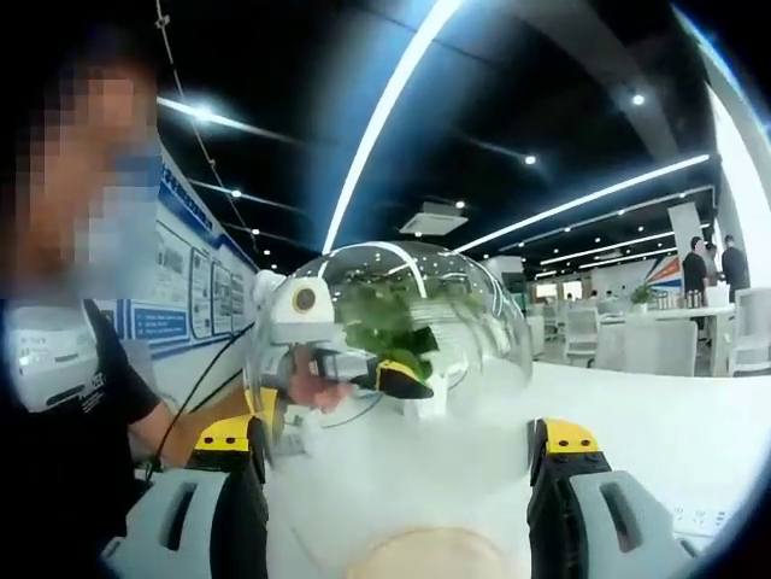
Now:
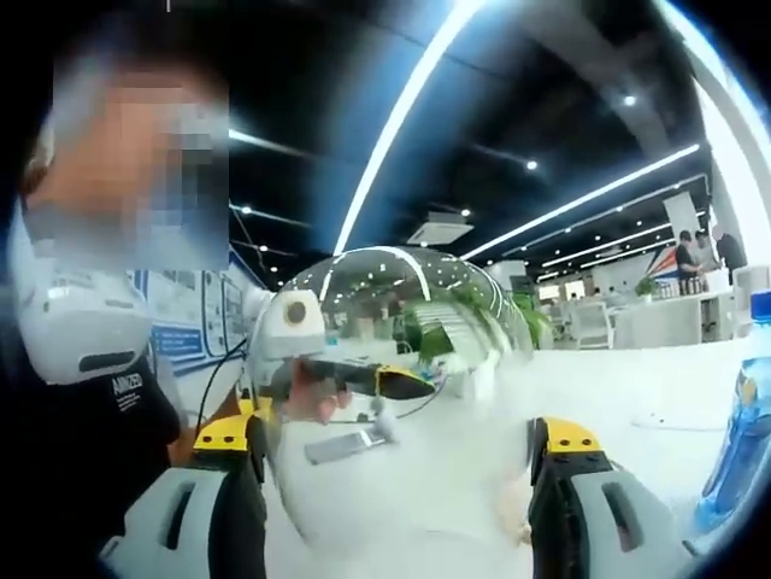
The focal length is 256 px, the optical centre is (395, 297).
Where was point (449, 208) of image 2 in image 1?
[444, 199]
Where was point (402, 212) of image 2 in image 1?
[394, 201]
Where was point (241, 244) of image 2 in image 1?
[234, 227]
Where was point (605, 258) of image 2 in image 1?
[604, 261]
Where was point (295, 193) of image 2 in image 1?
[286, 179]
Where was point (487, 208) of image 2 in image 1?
[483, 201]
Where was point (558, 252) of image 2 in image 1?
[556, 251]
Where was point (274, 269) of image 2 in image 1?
[266, 252]
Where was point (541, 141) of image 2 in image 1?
[540, 137]
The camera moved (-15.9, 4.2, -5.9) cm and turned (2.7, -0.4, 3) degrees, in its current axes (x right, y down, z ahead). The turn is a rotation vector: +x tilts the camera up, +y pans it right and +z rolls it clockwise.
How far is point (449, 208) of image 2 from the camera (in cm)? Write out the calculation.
Match in image 1: (444, 199)
Lens distortion: small
Without the rotation = (444, 199) rotated by (-2.7, 0.4, -3) degrees = (440, 210)
Parallax in x = 440 - 449 = -9 px, too small to triangulate
Depth by eye ~ 365.3 cm
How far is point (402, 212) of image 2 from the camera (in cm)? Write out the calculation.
Match in image 1: (394, 201)
Lens distortion: small
Without the rotation = (394, 201) rotated by (-2.7, 0.4, -3) degrees = (391, 215)
Parallax in x = 391 - 402 = -11 px
Pixels from centre = 391 - 395 = -4 px
Depth = (focal length * move right - pixels from centre * move ahead) / parallax = (256 * (-15.9) - (-4) * (-5.9)) / (-11) = (-4070.4 - 23.6) / (-11) = -4094 / (-11) = 372.2 cm
